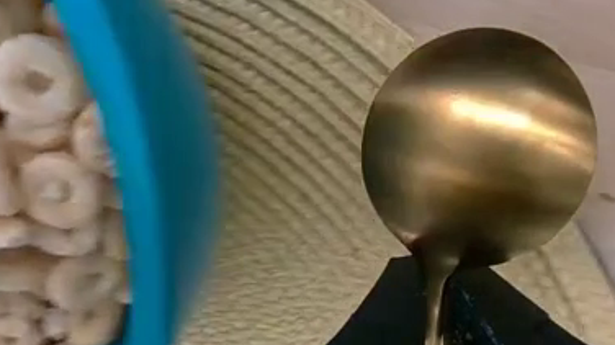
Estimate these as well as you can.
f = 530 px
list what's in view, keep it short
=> blue bowl, ring cereal, gold spoon, woven mat, black gripper tips
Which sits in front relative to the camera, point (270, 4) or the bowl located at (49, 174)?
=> the bowl located at (49, 174)
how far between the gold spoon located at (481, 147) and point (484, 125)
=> 0.004m
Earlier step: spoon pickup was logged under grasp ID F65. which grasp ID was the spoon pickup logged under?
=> The spoon pickup was logged under grasp ID F65.
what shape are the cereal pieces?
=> small rings
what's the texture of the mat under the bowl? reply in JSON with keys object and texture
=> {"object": "mat", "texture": "woven, with curved ridges"}
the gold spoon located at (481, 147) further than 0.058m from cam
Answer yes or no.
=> yes
